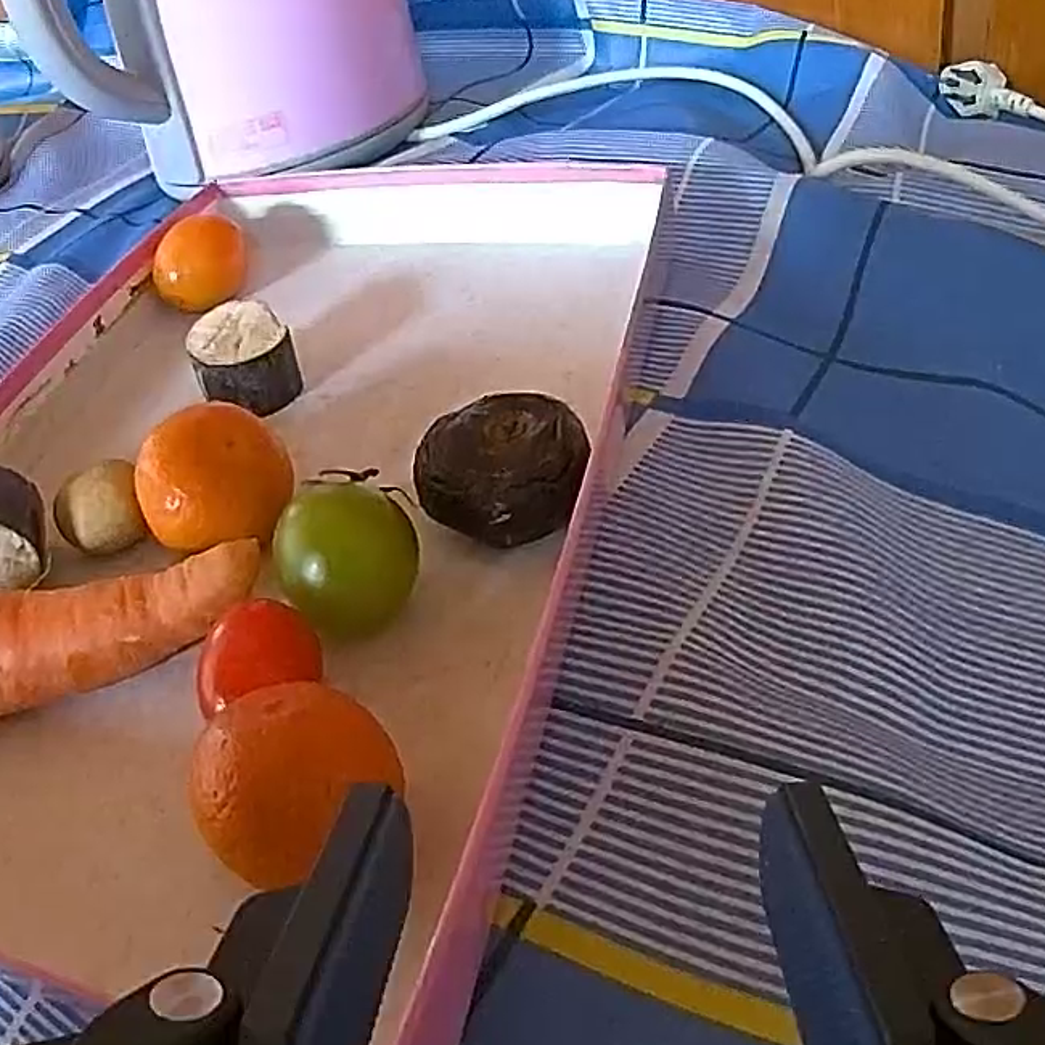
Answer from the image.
(1) Does the dark round fruit located at column 502, row 468 span more than 7 cm in width? Answer yes or no.
Solution: no
(2) In the picture, is the dark round fruit located at column 502, row 468 further left or further right than the carrot?
Solution: right
(3) Which way across the photo must the green tomato located at column 341, row 540 be dragged so that it reaches the carrot? Answer right or left.
Solution: left
(4) As the frame is displayed, does the red tomato located at column 261, row 642 sit down or up from the dark round fruit located at column 502, row 468?
Solution: down
(5) For the red tomato located at column 261, row 642 to end up at the dark round fruit located at column 502, row 468, does it shift right or left?
Solution: right
(6) Does the carrot need to move down or up in the image so that it reaches the dark round fruit located at column 502, row 468?
Solution: up
